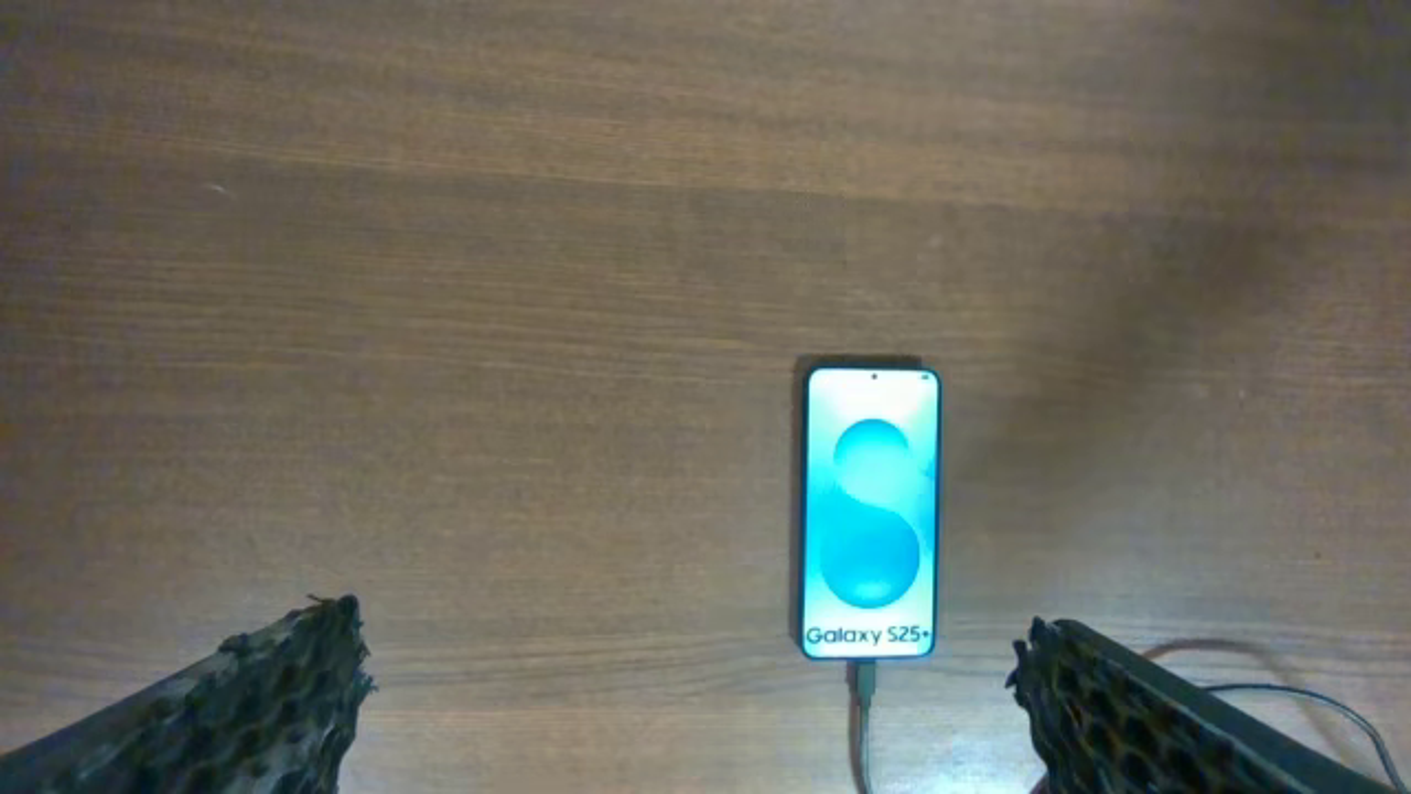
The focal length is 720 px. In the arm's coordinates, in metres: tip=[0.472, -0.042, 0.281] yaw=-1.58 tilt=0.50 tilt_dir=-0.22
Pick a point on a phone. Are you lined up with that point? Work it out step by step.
Phone: at (869, 517)
Where the gripper would land: (643, 481)
Gap right in the picture: about 0.122 m
Gap up in the picture: about -0.018 m
Picture right, in the arm's axes = (cos(yaw), sin(yaw)) = (cos(-1.58), sin(-1.58)) = (-0.009, -1.000)
Picture up, in the arm's axes = (-sin(yaw), cos(yaw)) = (1.000, -0.009)
Move = gap right * picture right + gap up * picture up = 0.122 * (-0.009, -1.000) + (-0.018) * (1.000, -0.009) = (-0.019, -0.122) m
New position = tip + move = (0.472, -0.042) + (-0.019, -0.122) = (0.453, -0.164) m
Length of the move = sqrt((-0.019)^2 + (-0.122)^2) = 0.123 m
Lined up (within 0.02 m)? 0.123 >= 0.02, so no
